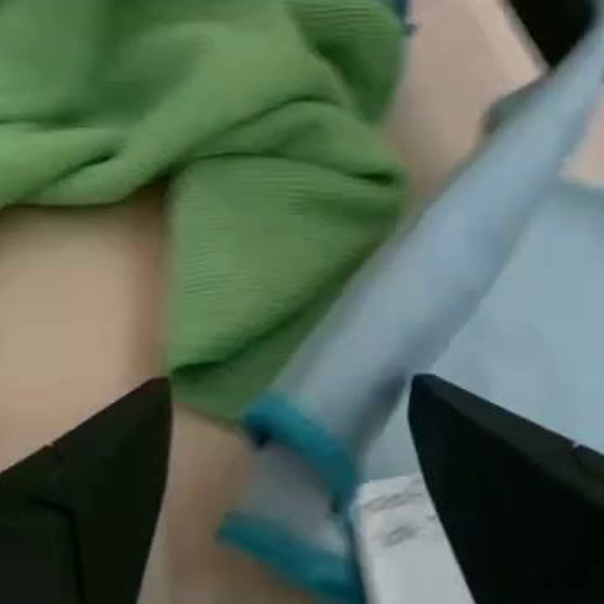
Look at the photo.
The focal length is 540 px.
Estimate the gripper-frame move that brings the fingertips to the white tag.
right: 0.031 meters; down: 0.049 meters; forward: 0.002 meters
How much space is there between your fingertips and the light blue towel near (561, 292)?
0.136 meters
